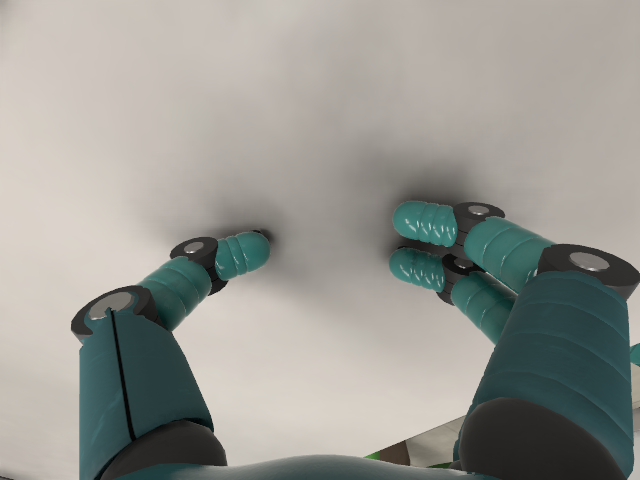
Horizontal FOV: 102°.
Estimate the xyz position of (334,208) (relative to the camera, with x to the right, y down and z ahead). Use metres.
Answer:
(0.006, -0.014, 0.115)

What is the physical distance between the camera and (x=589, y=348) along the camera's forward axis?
0.144 ft

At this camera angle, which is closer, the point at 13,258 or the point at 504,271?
the point at 504,271

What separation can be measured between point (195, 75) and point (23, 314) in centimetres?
18.4

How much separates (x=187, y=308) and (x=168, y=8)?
0.097m

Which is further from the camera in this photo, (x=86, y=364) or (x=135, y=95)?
(x=135, y=95)

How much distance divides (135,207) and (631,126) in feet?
0.658

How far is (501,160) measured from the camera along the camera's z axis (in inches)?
4.03

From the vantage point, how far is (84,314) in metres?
0.074

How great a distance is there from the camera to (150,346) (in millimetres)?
64

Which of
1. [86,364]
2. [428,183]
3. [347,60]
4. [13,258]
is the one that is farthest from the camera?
[13,258]

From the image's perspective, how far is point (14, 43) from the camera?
0.290ft

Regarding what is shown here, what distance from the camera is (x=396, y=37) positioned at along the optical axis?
0.084m

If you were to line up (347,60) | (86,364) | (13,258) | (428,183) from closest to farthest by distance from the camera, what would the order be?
(86,364) → (347,60) → (428,183) → (13,258)

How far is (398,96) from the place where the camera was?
0.092 meters

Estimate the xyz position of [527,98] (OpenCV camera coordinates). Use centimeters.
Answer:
(7.3, -5.0, 9.1)

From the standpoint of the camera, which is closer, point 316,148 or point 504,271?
point 504,271

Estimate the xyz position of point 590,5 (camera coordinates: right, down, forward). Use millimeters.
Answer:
(81, -71, 78)

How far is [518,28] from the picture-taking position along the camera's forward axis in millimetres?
82

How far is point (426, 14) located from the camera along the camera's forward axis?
81 mm

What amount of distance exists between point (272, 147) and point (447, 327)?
137mm

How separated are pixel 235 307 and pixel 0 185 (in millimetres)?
117

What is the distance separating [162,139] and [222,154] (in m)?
0.024
